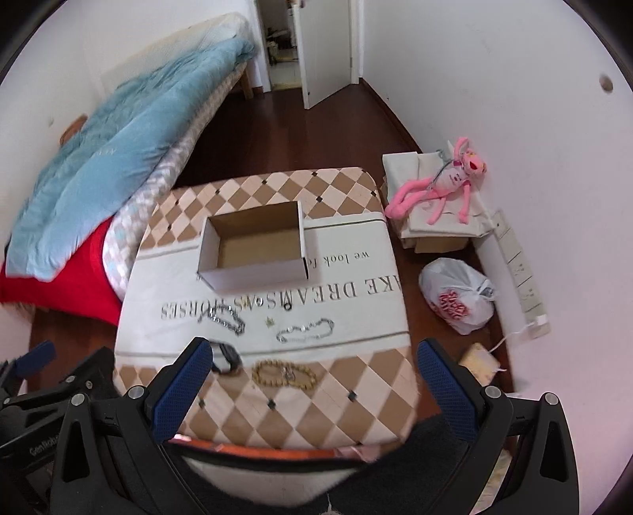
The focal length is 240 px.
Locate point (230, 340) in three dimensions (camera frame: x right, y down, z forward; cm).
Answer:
(-14.1, 11.9, 37.9)

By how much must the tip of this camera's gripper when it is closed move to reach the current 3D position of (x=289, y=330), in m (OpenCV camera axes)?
(-0.041, 0.060, 0.253)

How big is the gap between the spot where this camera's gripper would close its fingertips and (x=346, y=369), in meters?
0.251

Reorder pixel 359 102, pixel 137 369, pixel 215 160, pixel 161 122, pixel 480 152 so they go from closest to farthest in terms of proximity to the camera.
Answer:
pixel 137 369 < pixel 161 122 < pixel 480 152 < pixel 215 160 < pixel 359 102

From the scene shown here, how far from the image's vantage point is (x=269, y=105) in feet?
5.610

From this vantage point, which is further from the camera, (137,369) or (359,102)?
(359,102)

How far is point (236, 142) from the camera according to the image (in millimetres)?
1443

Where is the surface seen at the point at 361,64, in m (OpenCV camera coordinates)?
(0.445, -1.948, 1.680)

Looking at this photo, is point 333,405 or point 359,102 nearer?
point 333,405

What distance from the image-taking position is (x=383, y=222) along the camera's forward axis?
47.5 centimetres

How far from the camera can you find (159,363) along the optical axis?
1.177 ft

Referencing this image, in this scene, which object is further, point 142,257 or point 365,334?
point 142,257

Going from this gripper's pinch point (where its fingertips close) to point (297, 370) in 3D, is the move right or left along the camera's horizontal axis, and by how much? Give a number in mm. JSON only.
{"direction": "left", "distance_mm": 27}

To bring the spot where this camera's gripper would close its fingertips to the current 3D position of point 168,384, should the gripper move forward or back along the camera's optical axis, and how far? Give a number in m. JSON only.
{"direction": "back", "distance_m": 0.061}

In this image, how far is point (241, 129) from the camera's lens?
1529 millimetres

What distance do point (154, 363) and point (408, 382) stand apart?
44.4 cm

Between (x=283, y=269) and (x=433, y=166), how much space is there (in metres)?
0.853

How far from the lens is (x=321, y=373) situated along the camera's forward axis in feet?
1.137

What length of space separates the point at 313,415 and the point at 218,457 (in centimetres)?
20.1

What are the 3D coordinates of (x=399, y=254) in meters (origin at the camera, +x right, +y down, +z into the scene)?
(0.341, -0.059, 0.942)

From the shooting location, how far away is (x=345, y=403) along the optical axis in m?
0.322

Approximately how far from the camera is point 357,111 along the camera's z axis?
1.564 meters

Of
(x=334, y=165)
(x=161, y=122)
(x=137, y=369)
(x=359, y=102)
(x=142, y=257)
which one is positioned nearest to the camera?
(x=137, y=369)

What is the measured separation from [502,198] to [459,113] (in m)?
0.404

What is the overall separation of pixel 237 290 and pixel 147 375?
250mm

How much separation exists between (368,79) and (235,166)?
152.4 centimetres

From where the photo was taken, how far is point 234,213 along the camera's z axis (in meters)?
0.425
